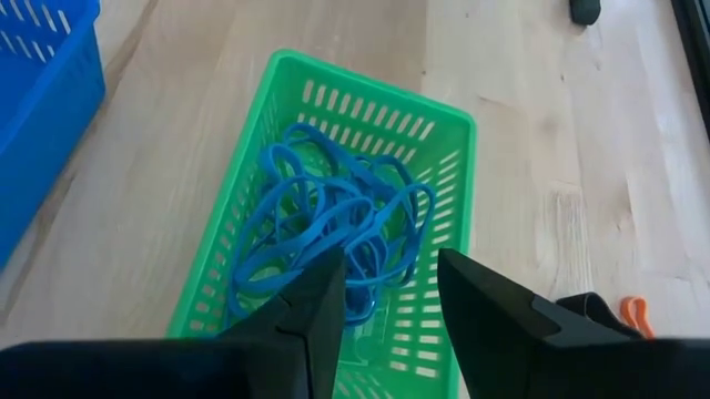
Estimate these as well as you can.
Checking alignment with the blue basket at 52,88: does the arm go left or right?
Left.
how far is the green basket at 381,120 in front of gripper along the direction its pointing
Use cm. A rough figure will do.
11 centimetres.
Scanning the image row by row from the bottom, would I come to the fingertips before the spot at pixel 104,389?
No.
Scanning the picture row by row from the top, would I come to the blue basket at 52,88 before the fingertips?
Yes.
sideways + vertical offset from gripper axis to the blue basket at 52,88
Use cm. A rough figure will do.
Left 13 centimetres, up 5 centimetres.
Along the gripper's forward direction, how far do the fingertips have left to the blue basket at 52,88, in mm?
56 millimetres.
